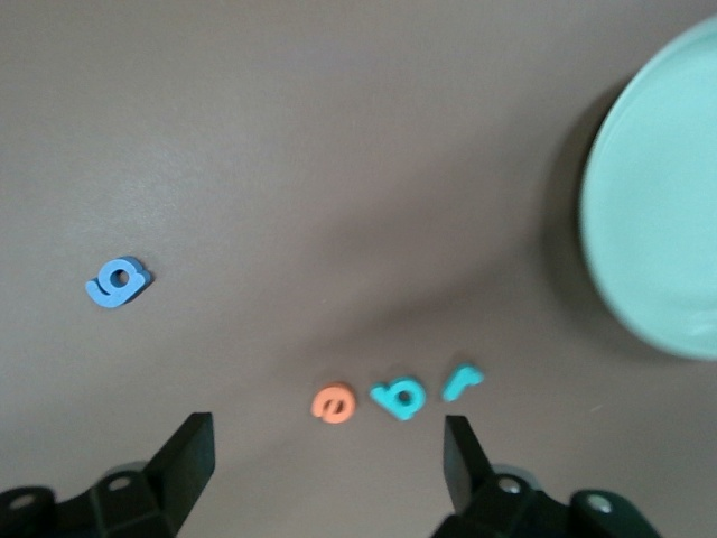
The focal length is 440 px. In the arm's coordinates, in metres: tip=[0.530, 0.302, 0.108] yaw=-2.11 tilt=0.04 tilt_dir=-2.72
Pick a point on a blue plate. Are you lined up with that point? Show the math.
Blue plate: pixel (648, 202)
Where the gripper would land: (336, 338)
Offset right in the picture: about 0.196 m
Offset up in the picture: about 0.086 m
Picture right, in the arm's axes = (cos(yaw), sin(yaw)) = (cos(-2.11), sin(-2.11)) = (-0.513, -0.858)
Picture up, in the arm's axes = (-sin(yaw), cos(yaw)) = (0.858, -0.513)
Move = offset right * picture right + offset up * picture up = 0.196 * (-0.513, -0.858) + 0.086 * (0.858, -0.513) = (-0.027, -0.212) m
Target = tip + move = (0.530, 0.302) + (-0.027, -0.212) = (0.503, 0.090) m
Distance to move = sqrt((-0.027)^2 + (-0.212)^2) = 0.214 m
Lined up (within 0.02 m)? 0.214 >= 0.02, so no
